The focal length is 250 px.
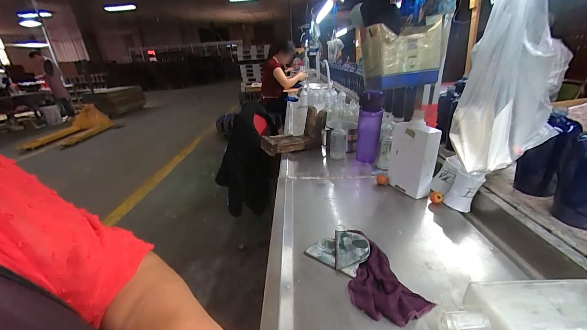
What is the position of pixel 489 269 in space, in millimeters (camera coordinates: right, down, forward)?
(327, 175, 422)

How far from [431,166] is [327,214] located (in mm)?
265

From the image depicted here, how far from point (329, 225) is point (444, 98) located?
0.698m

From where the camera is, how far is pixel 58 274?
18.7 centimetres

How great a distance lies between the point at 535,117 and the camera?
0.441 meters

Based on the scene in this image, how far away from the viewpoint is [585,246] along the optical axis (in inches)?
16.64

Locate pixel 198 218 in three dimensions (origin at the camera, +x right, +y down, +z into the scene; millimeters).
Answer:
(-685, 382, 1814)

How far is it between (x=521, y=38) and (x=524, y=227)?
32.5cm

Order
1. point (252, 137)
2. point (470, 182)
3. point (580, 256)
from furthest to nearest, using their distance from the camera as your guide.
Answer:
point (252, 137)
point (470, 182)
point (580, 256)

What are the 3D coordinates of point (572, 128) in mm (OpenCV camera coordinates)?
(570, -75, 518)

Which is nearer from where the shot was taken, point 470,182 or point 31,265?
point 31,265

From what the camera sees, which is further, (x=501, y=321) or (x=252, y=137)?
(x=252, y=137)

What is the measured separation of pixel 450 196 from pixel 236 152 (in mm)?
1071

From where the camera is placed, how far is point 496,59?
39.2 centimetres

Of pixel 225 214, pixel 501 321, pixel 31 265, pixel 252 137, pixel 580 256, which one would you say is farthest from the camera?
pixel 225 214

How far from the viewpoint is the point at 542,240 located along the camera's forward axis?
0.432 m

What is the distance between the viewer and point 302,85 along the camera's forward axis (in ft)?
9.008

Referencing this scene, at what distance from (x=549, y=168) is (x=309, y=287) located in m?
0.605

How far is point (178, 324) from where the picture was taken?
0.200 m

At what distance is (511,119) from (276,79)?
7.916ft

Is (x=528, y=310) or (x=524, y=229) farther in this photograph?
(x=524, y=229)

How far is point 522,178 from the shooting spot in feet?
1.998

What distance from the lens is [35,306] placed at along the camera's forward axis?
0.165 metres
